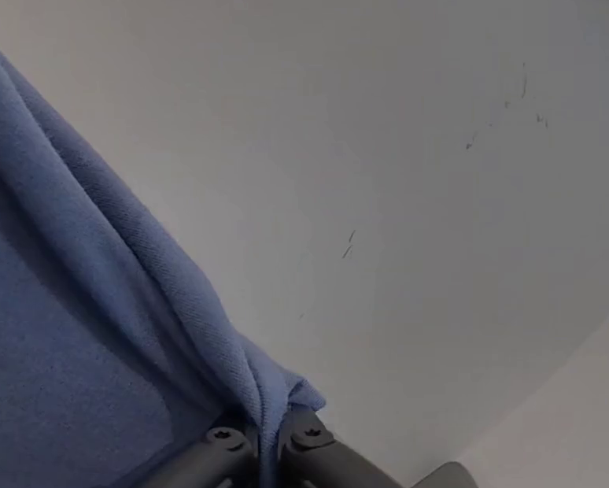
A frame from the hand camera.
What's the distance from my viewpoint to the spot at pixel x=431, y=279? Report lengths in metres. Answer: 1.098 m.
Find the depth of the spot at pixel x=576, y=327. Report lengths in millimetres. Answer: 1122 mm.
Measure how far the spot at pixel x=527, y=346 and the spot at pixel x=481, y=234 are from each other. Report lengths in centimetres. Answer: 35.0 cm.
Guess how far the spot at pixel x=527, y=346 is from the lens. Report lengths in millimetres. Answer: 1124 mm.
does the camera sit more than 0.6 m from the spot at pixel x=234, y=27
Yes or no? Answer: Yes.
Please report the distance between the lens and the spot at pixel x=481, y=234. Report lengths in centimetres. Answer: 108.9 cm.
